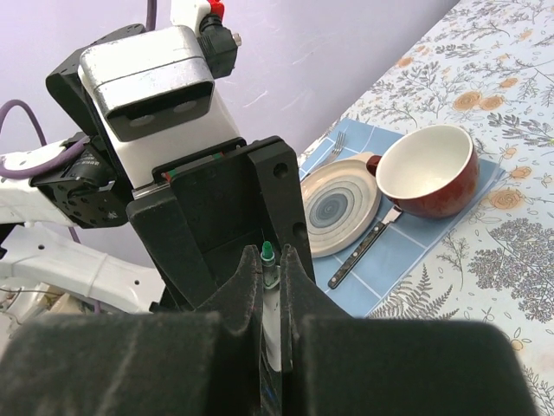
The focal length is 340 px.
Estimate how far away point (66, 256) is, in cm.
42.1
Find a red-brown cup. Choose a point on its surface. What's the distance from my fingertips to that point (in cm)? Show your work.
Where the fingertips would meet: at (274, 255), depth ≈ 14.9 cm
Red-brown cup: at (428, 172), depth ≈ 43.8 cm
Forward = object depth - fingertip depth = 43.8 - 14.9 = 28.9 cm
Right of the fingertips ≈ 19.6 cm
Down from the fingertips ≈ -6.9 cm
Straight-line distance = √(forward² + right² + down²) = √(28.9² + 19.6² + (-6.9)²) = 35.6 cm
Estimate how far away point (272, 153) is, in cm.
16.2
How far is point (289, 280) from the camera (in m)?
0.10
